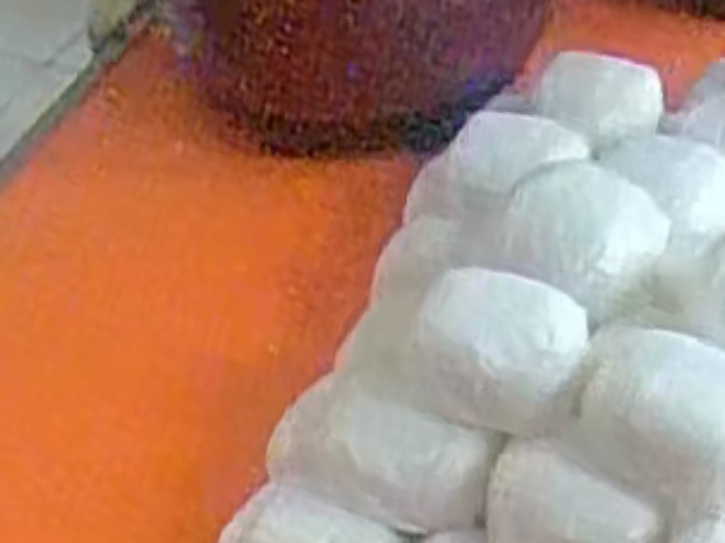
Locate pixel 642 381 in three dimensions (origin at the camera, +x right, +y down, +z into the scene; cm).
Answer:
(11.4, 4.5, 56.8)

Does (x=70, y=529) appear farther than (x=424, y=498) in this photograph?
Yes

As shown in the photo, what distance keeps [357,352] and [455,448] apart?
0.06 metres

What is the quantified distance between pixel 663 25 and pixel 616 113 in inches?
2.61

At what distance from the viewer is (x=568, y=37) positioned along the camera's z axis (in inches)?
30.66

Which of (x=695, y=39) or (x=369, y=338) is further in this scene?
(x=695, y=39)

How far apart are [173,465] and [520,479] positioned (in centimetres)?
31.4

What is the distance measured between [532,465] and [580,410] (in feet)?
0.10

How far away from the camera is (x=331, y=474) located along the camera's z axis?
0.60 m

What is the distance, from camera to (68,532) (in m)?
0.81

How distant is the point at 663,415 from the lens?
56.3 cm

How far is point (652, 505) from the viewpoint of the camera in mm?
559

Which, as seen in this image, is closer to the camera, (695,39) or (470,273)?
(470,273)

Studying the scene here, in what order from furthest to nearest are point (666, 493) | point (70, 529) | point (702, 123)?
1. point (70, 529)
2. point (702, 123)
3. point (666, 493)

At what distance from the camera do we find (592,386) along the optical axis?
0.57 metres

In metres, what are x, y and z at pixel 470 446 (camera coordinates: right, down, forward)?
(0.045, 0.072, 0.583)

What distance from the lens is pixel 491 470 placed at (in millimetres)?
580

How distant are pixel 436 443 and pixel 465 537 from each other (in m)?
0.04

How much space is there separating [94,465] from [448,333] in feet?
0.99

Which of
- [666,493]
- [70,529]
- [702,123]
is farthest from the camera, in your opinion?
[70,529]

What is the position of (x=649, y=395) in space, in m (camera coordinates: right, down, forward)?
(0.116, 0.050, 0.566)

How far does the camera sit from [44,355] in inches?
31.89

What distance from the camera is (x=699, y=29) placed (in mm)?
741
